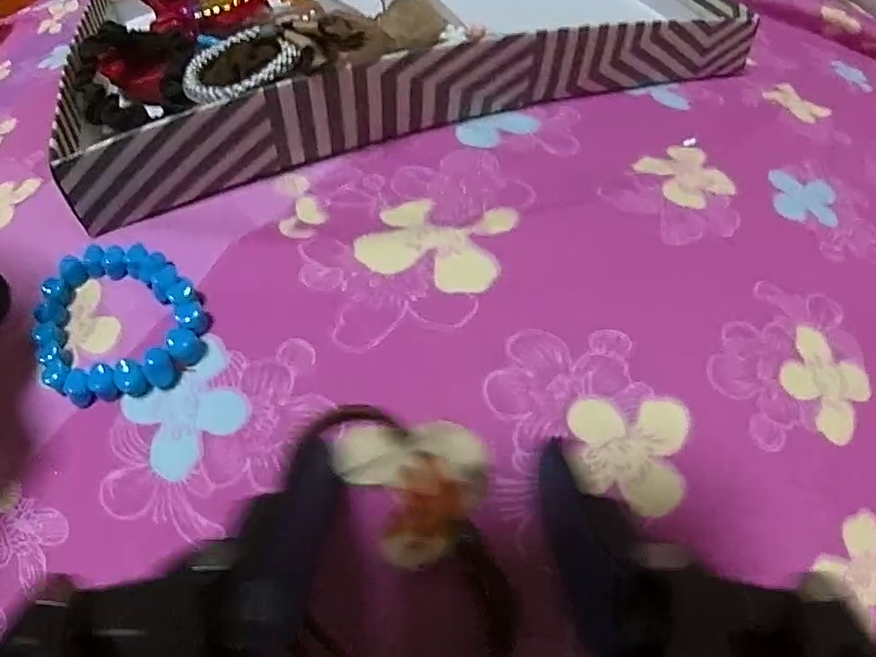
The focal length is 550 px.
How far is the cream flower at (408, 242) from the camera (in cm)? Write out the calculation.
Real size: about 4.0 cm
Edges: (358, 237), (488, 251)
Size in the image = sqrt((488 - 358)^2 + (251 - 237)^2) = 131 px
Distance from the camera = focal length * real size / size in the image = 550 * 4.0 / 131 = 16.8 cm
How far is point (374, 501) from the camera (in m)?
0.121
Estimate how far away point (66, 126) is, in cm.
16.8
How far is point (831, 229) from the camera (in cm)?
17.7
